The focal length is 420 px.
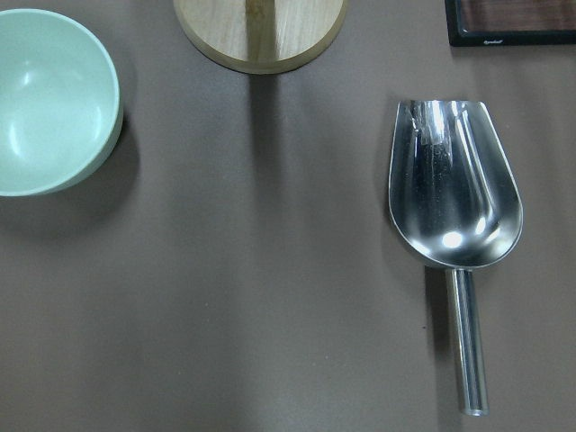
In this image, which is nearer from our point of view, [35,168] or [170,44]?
[35,168]

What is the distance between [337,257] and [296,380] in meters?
0.099

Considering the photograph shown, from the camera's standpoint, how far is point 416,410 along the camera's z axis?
317mm

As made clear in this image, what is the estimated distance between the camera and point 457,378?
0.905 feet

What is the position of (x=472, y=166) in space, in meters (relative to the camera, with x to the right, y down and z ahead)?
(0.142, -0.037, 0.321)

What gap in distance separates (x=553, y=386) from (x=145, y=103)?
0.397 metres

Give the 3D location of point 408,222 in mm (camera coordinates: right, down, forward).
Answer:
(87, 6, 305)

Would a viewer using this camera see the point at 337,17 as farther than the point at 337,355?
Yes

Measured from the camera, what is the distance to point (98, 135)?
0.328 meters

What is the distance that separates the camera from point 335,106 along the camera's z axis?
0.350 meters

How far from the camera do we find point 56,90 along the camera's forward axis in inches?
13.11

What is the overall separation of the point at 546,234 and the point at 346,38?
235 millimetres

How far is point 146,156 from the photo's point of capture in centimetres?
33.8

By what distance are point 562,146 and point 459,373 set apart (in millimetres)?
216

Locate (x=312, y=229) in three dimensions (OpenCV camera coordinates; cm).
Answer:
(1.9, 1.2, 33.5)

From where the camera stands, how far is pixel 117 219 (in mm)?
330

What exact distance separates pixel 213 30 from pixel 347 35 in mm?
114

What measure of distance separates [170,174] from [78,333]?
14.0cm

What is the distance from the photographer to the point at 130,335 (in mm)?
318

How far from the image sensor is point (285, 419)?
0.313 m
